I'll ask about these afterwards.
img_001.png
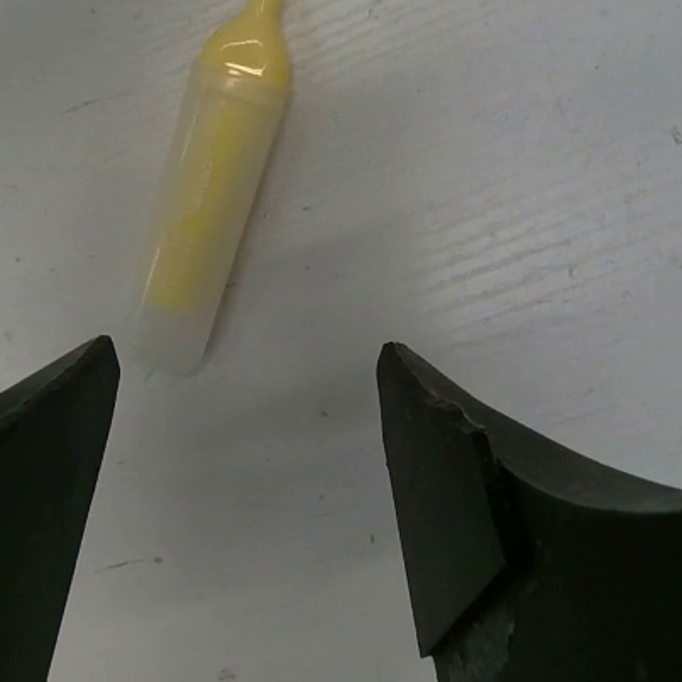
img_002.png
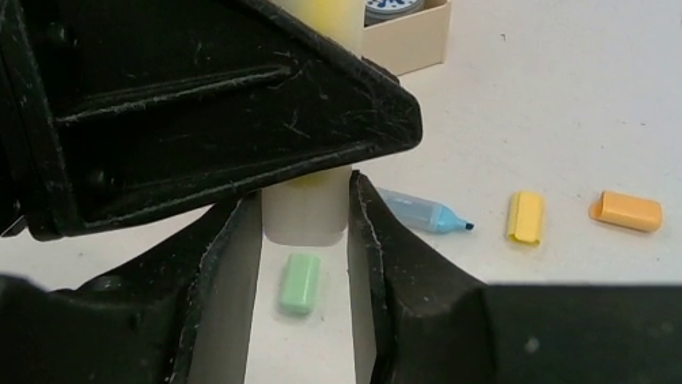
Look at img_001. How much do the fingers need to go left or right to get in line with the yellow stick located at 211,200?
Maybe 0.9 cm to the left.
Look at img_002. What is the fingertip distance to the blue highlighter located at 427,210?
Estimated at 27.0 cm.
